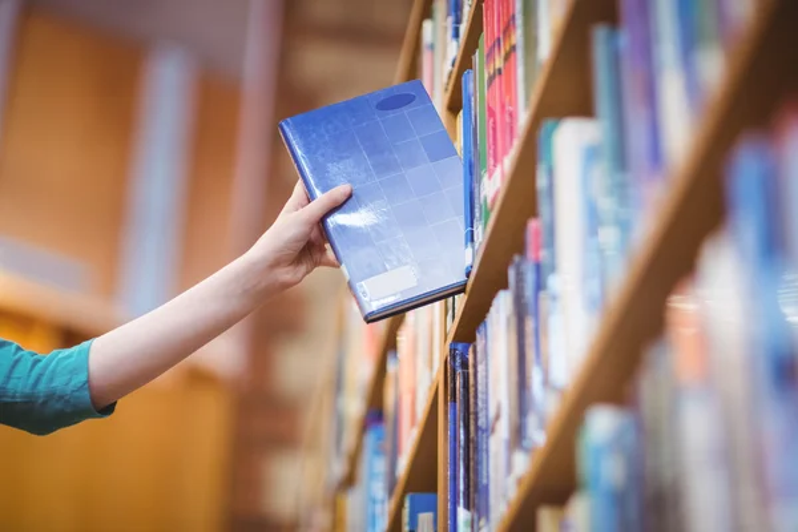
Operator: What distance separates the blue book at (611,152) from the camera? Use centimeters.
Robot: Approx. 139.7 cm
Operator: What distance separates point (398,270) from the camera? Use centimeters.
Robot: Approx. 181.9 cm
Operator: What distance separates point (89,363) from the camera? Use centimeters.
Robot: Approx. 192.3 cm
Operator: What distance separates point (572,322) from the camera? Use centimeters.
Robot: Approx. 145.7 cm
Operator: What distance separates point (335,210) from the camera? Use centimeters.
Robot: Approx. 187.2 cm
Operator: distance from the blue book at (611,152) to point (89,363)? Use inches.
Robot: Approx. 32.6 in
